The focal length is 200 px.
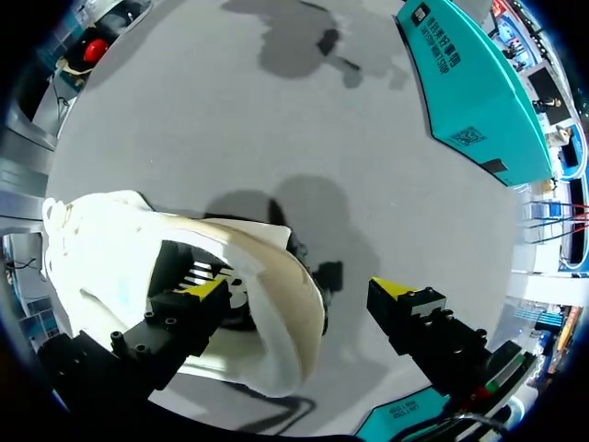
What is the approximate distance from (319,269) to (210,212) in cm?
10.8

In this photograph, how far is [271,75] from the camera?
0.573 ft

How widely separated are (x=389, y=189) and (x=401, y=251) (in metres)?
0.066

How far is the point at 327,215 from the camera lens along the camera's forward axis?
171mm

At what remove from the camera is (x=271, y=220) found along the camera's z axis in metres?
0.164

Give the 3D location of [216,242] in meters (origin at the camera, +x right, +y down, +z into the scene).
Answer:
(-0.034, 0.013, 0.078)

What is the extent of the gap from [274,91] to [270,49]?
0.078 m

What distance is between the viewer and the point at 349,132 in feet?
0.592

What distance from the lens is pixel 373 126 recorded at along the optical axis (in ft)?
0.608

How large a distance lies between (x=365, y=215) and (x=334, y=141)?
7.7 centimetres

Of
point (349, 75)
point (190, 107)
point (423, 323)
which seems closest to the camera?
point (423, 323)

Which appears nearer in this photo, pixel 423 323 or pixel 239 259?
pixel 423 323

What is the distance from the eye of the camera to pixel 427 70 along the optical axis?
184 millimetres

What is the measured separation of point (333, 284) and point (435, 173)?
0.181 meters

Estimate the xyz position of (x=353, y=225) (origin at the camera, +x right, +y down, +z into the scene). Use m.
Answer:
(0.052, 0.011, 0.173)

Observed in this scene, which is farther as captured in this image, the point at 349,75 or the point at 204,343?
the point at 349,75

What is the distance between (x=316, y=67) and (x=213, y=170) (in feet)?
0.544

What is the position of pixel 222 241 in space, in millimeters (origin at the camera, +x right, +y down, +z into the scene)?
(-31, 12, 78)

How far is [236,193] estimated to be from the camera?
6.36 inches

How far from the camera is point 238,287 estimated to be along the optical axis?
0.117m

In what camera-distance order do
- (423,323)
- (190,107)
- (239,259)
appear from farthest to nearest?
(190,107) → (239,259) → (423,323)

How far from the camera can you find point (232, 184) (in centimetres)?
16.1
